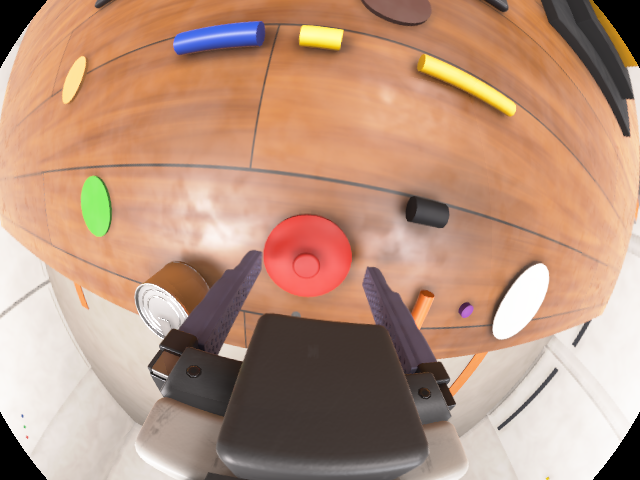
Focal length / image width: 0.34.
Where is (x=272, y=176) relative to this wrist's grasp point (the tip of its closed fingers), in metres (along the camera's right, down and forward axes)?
(-0.033, -0.073, 0.001)

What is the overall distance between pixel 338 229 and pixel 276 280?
7.1 cm

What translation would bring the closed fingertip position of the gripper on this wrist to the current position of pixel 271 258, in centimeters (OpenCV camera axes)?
(-3.6, -0.7, 1.4)

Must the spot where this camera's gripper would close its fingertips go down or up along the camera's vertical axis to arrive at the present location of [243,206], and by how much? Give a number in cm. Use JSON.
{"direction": "up", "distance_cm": 5.1}

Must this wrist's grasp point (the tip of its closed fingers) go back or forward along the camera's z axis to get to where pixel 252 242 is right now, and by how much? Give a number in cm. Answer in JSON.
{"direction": "forward", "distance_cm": 1.9}

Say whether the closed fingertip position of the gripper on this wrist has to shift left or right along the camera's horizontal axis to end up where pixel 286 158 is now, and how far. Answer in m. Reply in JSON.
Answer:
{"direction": "left", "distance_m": 0.022}

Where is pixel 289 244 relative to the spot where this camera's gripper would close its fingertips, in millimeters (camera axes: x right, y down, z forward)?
(-20, -19, 10)

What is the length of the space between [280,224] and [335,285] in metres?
0.072

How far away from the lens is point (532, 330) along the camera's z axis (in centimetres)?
24.5

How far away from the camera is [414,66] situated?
0.136 m

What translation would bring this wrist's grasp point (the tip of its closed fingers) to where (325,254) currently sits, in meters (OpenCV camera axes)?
(0.010, -0.010, 0.012)

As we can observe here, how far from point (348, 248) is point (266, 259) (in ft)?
0.230

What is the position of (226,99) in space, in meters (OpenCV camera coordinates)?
(-0.079, -0.118, 0.146)

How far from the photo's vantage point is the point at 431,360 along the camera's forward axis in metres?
0.075

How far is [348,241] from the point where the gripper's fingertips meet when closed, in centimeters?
4.1

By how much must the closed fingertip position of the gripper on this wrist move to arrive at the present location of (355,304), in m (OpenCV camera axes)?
(0.040, 0.041, 0.040)

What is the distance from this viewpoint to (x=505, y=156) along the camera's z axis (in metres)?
0.158

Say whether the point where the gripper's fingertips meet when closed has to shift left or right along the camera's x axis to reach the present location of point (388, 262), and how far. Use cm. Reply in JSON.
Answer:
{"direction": "right", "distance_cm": 6.8}

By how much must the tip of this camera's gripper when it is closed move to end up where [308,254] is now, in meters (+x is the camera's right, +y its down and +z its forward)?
(-0.004, -0.011, 0.000)

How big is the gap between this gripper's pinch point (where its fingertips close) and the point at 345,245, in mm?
34
